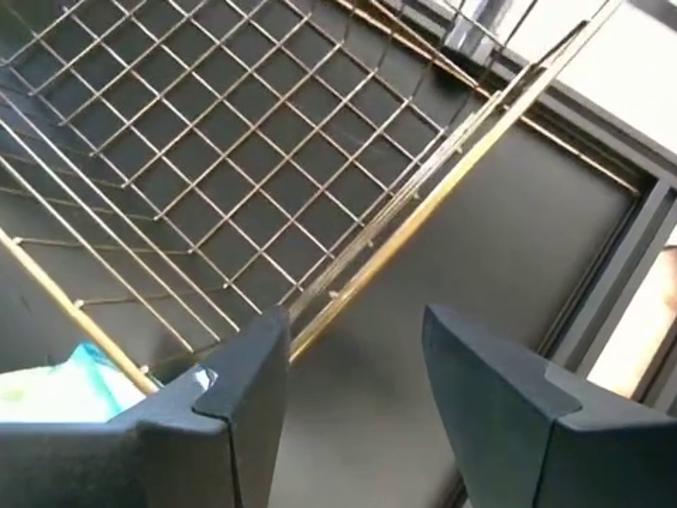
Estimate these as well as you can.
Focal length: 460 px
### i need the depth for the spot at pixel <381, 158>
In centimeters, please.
29

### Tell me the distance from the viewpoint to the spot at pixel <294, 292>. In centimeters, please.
27

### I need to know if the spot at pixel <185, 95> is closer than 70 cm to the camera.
Yes

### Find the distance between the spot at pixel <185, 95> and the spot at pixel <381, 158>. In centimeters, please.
13

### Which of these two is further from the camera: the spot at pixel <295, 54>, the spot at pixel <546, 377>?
spot at pixel <295, 54>

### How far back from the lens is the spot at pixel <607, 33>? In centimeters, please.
31

